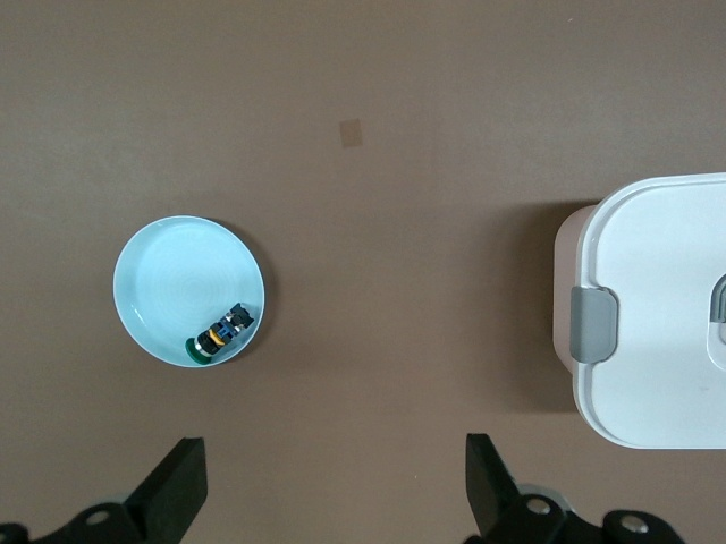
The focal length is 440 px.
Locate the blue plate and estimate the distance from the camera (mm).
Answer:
(170,278), 541 mm

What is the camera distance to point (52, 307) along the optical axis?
559 mm

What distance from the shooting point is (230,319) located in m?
0.51

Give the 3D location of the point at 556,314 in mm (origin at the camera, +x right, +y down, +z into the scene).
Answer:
(213, 42, 491)

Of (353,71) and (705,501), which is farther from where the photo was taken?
(705,501)

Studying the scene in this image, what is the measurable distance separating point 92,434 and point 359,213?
465 mm

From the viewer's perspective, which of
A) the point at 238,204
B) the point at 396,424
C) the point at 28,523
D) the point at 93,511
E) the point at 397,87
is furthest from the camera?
the point at 28,523

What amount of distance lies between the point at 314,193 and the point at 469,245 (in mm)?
189

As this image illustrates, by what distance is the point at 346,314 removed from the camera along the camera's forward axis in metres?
0.53

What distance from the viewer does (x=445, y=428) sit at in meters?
0.55

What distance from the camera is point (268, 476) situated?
22.74 inches

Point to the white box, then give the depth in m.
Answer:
[664, 283], 0.353 m

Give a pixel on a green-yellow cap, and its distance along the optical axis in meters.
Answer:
(220, 333), 0.507 meters

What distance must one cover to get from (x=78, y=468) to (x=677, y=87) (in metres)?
0.87

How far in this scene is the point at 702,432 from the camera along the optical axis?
375 mm

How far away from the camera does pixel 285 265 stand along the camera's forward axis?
20.79 inches

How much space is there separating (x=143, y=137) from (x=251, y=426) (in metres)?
0.38

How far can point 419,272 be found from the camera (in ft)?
1.70

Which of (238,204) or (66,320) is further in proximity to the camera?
(66,320)

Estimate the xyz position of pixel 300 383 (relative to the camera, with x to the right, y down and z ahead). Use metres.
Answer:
(-0.084, 0.134, 0.552)
